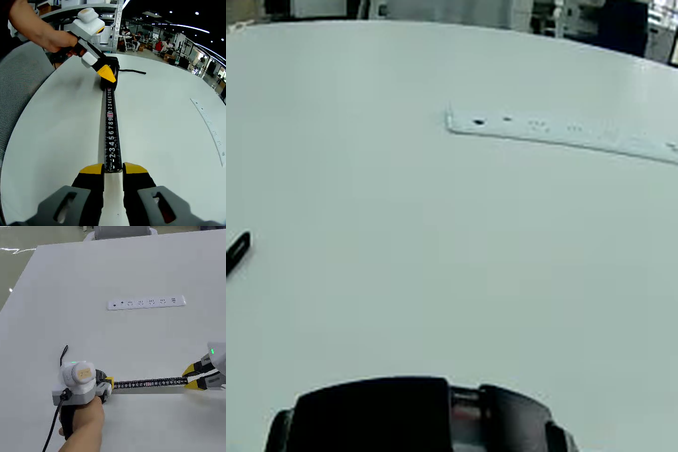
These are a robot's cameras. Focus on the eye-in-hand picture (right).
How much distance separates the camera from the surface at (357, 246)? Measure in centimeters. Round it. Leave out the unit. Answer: 24
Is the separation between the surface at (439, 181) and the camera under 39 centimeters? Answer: yes
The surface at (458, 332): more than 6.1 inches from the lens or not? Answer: yes
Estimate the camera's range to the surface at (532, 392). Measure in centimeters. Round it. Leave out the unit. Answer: 18
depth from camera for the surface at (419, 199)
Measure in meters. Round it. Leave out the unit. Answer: 0.29
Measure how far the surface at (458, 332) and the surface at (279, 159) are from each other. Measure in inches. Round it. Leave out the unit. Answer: 8
